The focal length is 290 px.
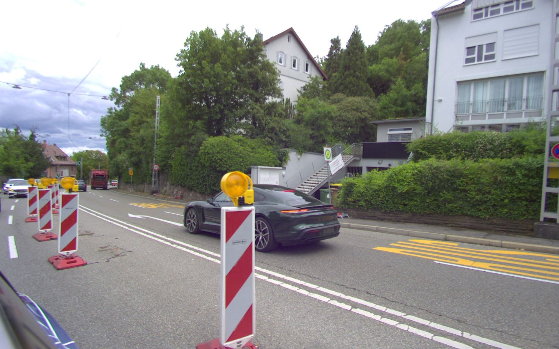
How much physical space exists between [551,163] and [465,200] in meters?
2.33

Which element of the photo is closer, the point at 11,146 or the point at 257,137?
the point at 257,137

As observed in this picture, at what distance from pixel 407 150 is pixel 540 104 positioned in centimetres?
762

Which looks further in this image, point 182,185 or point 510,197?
point 182,185

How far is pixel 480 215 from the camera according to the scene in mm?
8772

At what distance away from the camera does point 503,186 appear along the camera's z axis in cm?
844

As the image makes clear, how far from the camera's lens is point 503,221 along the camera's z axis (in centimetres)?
845

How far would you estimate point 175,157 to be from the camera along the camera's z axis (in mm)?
23535

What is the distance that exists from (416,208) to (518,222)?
9.01 ft

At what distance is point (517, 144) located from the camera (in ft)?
40.7

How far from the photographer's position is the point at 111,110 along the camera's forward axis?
50.4m

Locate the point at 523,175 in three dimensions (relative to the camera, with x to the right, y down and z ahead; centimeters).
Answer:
(687, 6, 802)

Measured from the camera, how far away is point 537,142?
12.0 meters

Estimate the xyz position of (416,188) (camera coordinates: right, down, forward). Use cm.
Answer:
(491, 52, 1012)

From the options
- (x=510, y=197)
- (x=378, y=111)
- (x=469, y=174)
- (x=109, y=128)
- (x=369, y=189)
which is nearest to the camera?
(x=510, y=197)

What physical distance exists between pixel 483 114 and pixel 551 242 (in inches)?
579

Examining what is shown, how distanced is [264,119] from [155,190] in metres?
15.0

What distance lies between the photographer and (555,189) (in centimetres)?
734

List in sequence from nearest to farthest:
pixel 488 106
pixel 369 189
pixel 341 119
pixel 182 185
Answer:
pixel 369 189, pixel 488 106, pixel 182 185, pixel 341 119

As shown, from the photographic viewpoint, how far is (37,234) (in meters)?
7.44

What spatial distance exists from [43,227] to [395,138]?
81.4 ft

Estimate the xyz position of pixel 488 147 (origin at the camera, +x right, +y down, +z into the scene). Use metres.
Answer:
(9.69, -1.16, 13.18)

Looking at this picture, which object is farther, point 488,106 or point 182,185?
point 182,185
